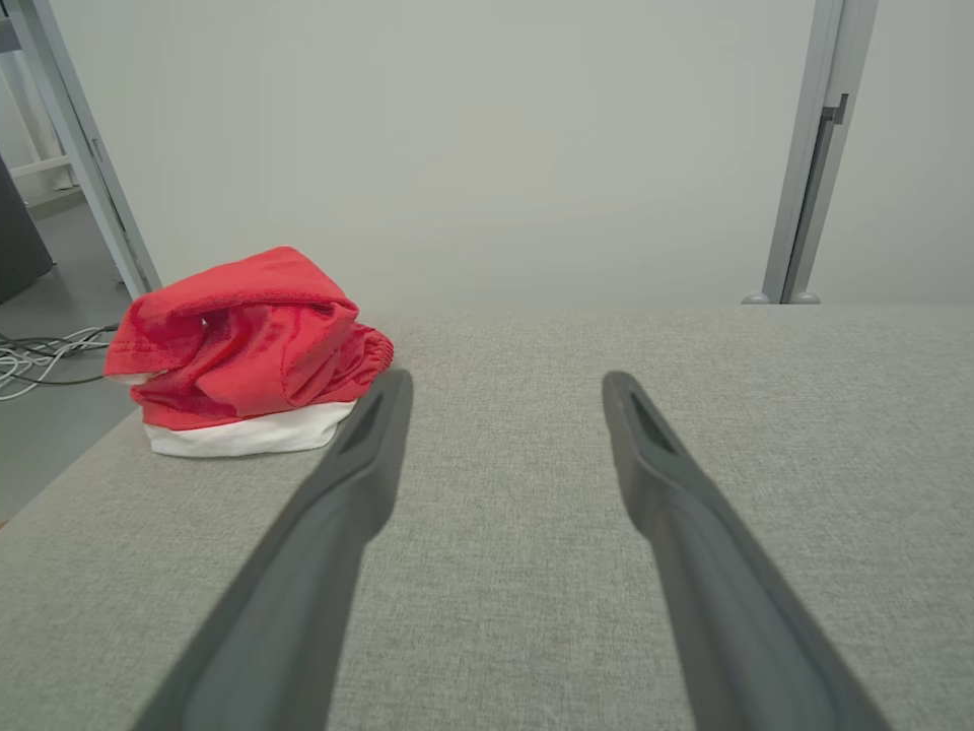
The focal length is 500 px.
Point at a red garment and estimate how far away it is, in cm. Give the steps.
Location: (255, 338)
Edge pixels: (107, 362), (355, 316)
Span in pixels = sqrt((355 - 107)^2 + (362 - 316)^2) = 252 px
True span ≈ 14.7 cm
Depth = focal length * true span / span in pixels = 500 * 14.7 / 252 = 29.2 cm
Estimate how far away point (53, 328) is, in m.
1.341
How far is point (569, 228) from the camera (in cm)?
70.4
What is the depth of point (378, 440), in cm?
8.4
